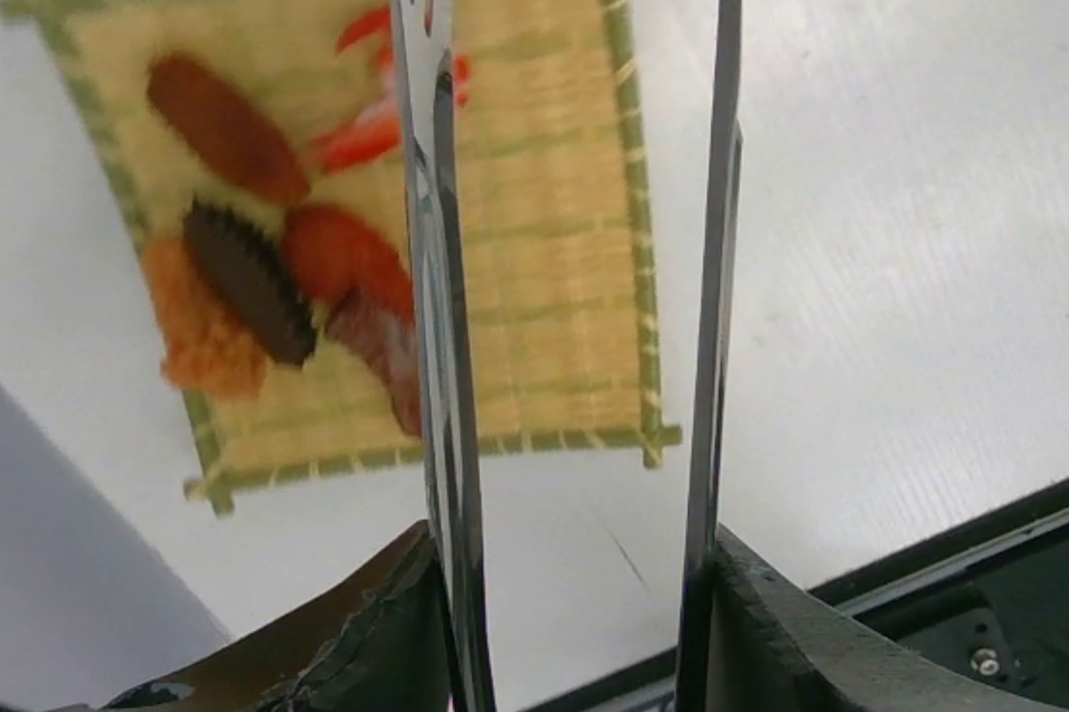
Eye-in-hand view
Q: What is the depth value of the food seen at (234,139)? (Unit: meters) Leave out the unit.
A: 0.315
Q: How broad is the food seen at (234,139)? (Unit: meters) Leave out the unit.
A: 0.028
